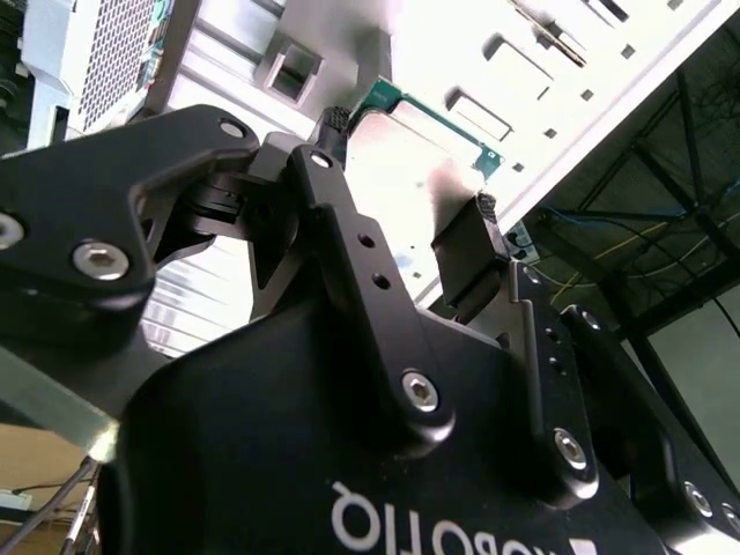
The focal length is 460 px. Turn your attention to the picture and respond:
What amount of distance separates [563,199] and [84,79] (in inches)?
53.43

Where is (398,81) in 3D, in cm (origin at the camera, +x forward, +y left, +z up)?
(36.4, -2.5, 15.5)

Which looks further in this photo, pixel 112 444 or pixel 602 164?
pixel 602 164

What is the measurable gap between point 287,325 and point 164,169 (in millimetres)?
38

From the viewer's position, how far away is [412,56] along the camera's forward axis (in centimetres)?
35.1

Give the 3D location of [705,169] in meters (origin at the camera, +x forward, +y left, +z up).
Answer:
(1.312, -0.981, 0.309)

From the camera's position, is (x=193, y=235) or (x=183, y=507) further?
(x=193, y=235)

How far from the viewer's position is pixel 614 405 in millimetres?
110

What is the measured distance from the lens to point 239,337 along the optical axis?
0.07 meters

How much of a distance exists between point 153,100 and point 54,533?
54.36 inches

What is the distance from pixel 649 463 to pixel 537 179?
1.219 feet

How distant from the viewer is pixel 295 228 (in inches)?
4.33

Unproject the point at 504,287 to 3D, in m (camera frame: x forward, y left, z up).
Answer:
(0.128, -0.038, -0.003)

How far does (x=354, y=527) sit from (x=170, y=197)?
0.225 feet

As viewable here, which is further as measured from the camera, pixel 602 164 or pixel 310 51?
pixel 602 164

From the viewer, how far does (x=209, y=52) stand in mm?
352

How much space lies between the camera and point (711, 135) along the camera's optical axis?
1245 millimetres

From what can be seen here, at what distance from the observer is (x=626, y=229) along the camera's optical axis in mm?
1453

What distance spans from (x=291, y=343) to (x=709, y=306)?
1.52 m

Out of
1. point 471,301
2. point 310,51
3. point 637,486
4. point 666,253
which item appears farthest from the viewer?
point 666,253

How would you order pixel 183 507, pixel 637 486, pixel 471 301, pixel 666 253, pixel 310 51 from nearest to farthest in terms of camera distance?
pixel 183 507 < pixel 637 486 < pixel 471 301 < pixel 310 51 < pixel 666 253

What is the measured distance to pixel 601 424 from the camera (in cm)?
11.1

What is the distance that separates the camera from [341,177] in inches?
4.33
